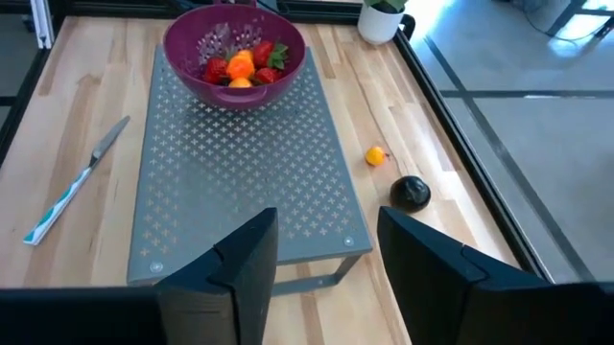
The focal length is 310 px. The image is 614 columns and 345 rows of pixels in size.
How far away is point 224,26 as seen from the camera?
0.38 meters

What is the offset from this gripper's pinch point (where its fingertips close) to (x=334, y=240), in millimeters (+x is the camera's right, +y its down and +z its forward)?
(17, 48, 192)

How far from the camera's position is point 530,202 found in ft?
5.45

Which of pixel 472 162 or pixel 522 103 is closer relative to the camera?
pixel 472 162

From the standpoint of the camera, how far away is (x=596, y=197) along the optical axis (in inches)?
68.74

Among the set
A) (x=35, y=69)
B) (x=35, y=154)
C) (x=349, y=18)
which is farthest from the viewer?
(x=349, y=18)

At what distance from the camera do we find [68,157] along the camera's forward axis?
0.46 m

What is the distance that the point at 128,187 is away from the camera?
1.463ft

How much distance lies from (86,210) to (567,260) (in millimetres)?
1938

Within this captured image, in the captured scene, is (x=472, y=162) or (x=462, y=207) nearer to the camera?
(x=462, y=207)

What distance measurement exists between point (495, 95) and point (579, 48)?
1.28 metres

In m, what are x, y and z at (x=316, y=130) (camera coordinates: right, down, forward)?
(0.013, -0.048, 0.376)

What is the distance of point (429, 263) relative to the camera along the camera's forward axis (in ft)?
0.24

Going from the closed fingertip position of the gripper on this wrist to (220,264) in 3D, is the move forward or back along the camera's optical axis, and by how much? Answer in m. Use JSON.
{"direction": "back", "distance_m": 0.043}

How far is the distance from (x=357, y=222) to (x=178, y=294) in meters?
0.28

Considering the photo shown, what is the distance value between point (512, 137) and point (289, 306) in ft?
6.76

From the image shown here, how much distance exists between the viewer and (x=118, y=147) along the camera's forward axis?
0.48m

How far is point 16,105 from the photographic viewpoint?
0.49m

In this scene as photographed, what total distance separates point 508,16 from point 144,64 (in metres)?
3.34

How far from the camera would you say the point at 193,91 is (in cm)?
32.1

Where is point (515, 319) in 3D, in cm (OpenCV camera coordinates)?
(3.2, 2.3, 4.8)

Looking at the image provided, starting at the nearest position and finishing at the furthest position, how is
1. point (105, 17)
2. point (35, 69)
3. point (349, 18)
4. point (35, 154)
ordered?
point (35, 154), point (35, 69), point (105, 17), point (349, 18)

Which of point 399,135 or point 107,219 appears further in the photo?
point 399,135

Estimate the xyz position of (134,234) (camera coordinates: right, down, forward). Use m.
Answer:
(-0.152, 0.057, 0.277)

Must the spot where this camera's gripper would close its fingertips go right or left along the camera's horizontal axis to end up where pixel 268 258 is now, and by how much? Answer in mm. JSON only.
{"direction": "left", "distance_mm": 21}

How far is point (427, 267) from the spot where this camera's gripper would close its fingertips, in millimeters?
41

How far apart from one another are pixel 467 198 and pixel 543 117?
6.878ft
